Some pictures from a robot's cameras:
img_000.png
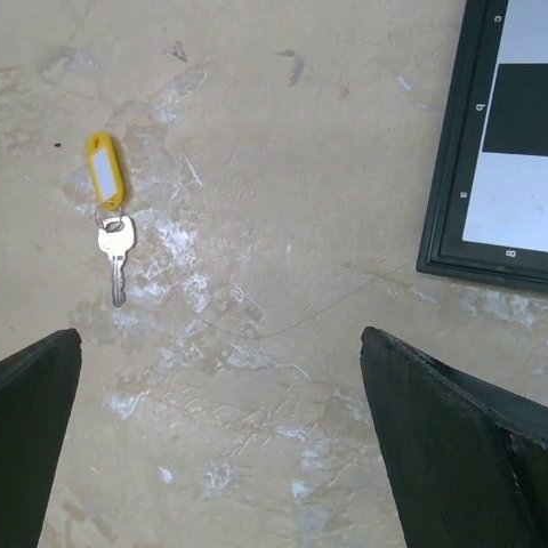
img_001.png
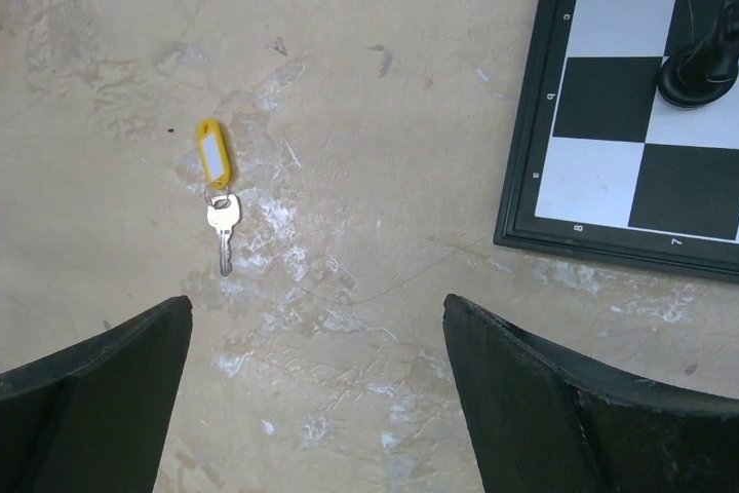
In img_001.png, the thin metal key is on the left.
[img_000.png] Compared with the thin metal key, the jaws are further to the right in the image.
